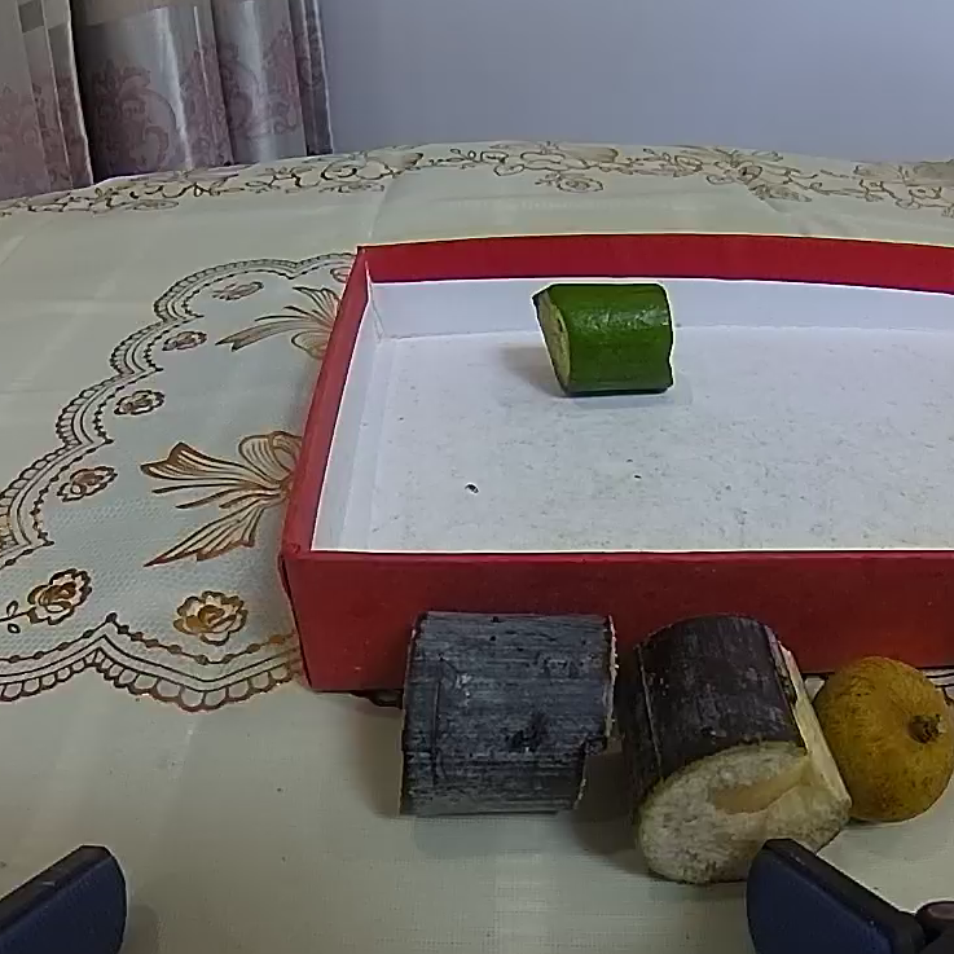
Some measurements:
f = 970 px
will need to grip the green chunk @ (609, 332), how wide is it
roughly 1.5 inches
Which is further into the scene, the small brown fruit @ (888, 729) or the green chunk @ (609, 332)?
the green chunk
